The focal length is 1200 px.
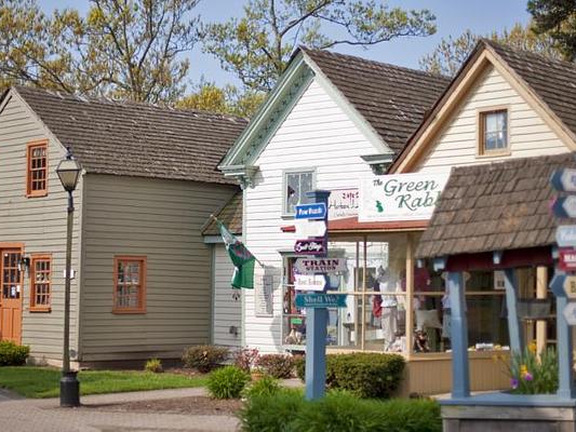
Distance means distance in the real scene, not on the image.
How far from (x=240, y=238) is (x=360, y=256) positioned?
186 inches

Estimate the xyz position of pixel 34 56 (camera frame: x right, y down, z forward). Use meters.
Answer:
(-10.72, -6.73, 50.40)

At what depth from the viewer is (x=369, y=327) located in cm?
2231

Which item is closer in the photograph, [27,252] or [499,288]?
[499,288]

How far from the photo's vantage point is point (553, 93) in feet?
72.1

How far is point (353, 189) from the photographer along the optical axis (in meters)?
22.4

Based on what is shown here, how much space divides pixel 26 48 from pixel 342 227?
32107 mm

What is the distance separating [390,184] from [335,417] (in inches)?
273

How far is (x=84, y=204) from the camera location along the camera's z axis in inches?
1138

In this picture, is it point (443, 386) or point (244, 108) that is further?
point (244, 108)

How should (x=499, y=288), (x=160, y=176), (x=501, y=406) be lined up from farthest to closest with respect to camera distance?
(x=160, y=176), (x=499, y=288), (x=501, y=406)

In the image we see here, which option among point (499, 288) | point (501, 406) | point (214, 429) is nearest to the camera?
point (501, 406)

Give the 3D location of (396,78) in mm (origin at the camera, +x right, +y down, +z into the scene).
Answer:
(2576, -3285, 28618)

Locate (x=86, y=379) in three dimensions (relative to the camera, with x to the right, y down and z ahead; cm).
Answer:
(-434, 354, 2580)

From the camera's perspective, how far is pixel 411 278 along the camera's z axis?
2061 cm

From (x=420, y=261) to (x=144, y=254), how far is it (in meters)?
16.1

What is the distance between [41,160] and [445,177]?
46.6ft

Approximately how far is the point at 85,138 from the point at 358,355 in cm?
1250

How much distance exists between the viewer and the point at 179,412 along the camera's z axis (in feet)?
66.7

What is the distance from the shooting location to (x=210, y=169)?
32.1 meters

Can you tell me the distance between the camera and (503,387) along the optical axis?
20.9 m

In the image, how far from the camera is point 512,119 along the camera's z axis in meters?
22.1
